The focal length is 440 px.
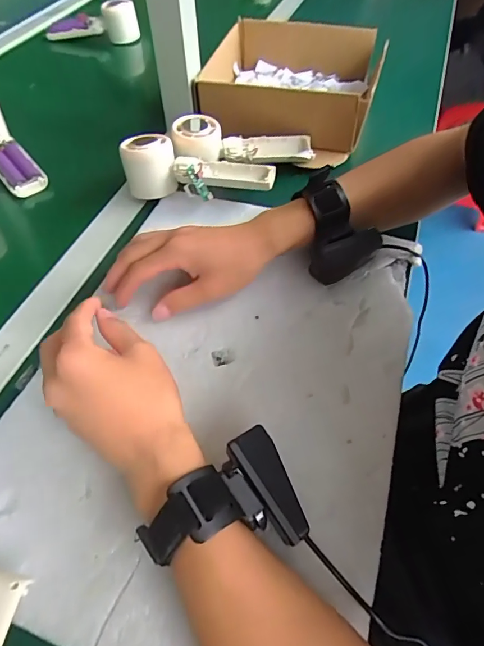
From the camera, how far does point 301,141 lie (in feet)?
1.77

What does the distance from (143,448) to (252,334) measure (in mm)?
155

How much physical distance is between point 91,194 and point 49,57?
17.51 inches

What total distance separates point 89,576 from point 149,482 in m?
0.08

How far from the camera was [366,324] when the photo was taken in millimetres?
370

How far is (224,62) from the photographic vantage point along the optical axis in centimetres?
60.9

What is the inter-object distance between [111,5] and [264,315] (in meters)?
0.69

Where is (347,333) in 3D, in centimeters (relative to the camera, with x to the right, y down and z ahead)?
(8.9, 0.9, 36.9)

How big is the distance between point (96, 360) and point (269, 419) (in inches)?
5.35

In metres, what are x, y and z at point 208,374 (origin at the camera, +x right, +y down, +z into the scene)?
(-0.028, 0.042, 0.356)

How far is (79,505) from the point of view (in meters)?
0.29

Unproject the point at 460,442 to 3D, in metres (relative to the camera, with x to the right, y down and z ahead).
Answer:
(0.152, 0.084, 0.306)

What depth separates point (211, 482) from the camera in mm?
244

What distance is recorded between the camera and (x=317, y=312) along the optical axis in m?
0.39

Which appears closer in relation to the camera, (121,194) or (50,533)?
(50,533)

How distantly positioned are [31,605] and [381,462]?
23.7 cm

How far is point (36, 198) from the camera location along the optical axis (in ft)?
1.75

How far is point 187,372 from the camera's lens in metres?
0.35

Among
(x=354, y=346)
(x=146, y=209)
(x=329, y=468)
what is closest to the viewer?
(x=329, y=468)

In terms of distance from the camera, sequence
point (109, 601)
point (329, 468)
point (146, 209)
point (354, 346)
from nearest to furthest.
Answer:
point (109, 601)
point (329, 468)
point (354, 346)
point (146, 209)

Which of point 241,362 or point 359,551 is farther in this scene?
point 241,362

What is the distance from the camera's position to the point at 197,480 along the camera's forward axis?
24.2 centimetres
